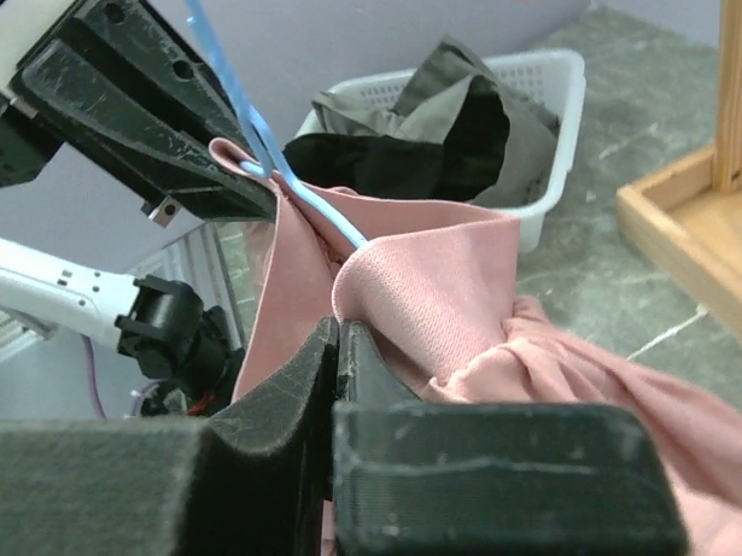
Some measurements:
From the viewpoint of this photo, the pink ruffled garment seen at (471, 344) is 14.6 centimetres away.
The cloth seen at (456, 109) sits 42.2 centimetres from the gripper's fingertips.
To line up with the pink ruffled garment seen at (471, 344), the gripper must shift right.
